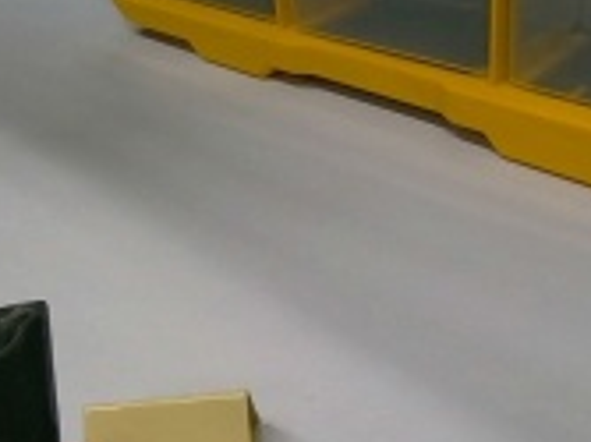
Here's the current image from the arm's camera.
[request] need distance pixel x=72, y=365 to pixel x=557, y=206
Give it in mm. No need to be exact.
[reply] 171 mm
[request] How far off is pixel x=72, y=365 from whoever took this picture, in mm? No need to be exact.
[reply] 236 mm
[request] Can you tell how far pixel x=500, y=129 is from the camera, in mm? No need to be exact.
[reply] 297 mm
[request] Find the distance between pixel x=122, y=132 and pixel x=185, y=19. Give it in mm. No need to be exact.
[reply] 90 mm
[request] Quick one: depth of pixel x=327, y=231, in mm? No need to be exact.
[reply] 276 mm
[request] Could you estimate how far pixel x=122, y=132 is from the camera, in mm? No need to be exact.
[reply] 364 mm
